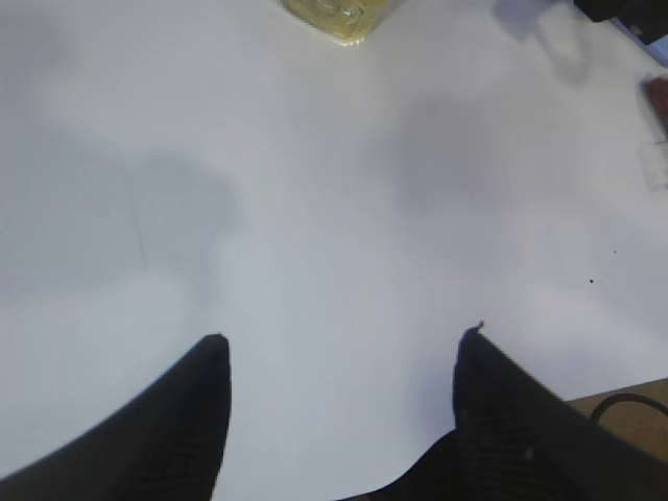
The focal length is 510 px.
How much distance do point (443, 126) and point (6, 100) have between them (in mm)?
241

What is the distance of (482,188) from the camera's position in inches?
12.38

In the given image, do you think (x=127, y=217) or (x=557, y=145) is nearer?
(x=127, y=217)

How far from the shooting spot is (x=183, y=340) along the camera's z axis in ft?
0.936

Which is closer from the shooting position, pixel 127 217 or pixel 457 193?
pixel 127 217

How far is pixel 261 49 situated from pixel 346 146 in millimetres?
73

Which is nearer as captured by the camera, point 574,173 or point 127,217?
point 127,217

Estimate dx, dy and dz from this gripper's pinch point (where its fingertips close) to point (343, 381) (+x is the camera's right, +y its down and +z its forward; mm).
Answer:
(3, 55, 179)

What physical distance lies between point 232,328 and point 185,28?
6.64 inches

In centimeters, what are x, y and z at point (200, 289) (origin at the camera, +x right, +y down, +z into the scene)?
(-7.4, 3.1, 28.7)

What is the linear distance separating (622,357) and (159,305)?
285mm

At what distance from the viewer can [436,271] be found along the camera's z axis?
30.9 centimetres

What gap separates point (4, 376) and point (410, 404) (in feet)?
0.729

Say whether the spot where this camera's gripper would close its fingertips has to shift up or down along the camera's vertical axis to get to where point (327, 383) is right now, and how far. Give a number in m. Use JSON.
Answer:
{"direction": "down", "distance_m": 0.055}

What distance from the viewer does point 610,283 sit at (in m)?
0.328

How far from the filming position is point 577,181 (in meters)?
0.324

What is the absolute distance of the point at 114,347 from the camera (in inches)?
11.01

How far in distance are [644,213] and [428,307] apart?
15.5cm

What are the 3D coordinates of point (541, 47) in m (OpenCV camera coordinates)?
(0.128, -0.115, 0.321)

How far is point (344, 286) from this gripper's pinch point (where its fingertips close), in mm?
180

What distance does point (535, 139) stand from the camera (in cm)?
32.0

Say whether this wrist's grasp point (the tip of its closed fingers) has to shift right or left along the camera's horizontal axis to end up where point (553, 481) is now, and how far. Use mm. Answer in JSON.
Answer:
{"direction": "right", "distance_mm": 28}

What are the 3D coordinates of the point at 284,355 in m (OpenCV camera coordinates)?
(-0.028, 0.070, 0.294)

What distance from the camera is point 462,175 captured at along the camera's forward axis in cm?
31.2

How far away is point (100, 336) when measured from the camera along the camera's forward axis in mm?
278
